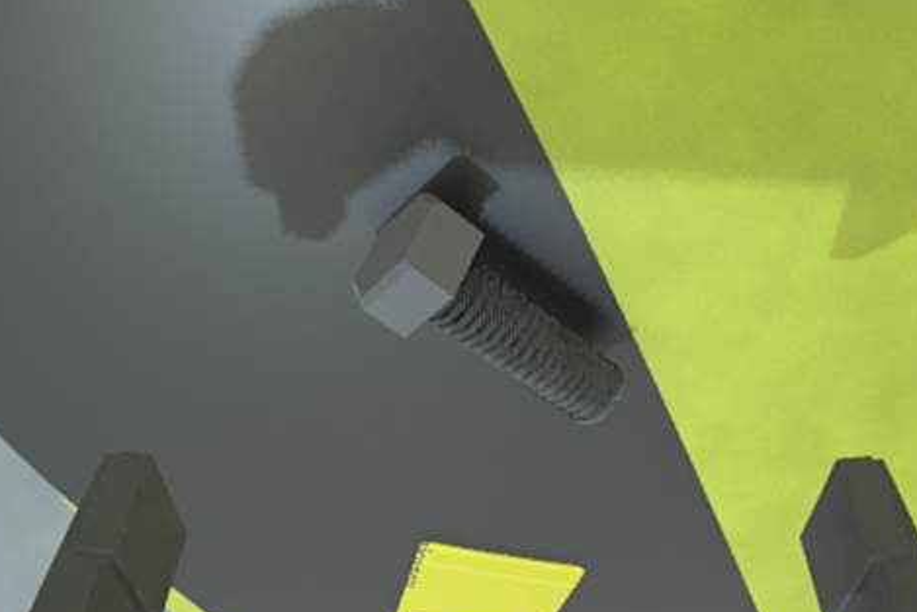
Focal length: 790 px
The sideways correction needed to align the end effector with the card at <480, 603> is 0.005 m to the left.
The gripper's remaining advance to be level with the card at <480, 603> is 0.067 m.
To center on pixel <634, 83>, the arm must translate right.
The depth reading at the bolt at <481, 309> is 0.152 m.
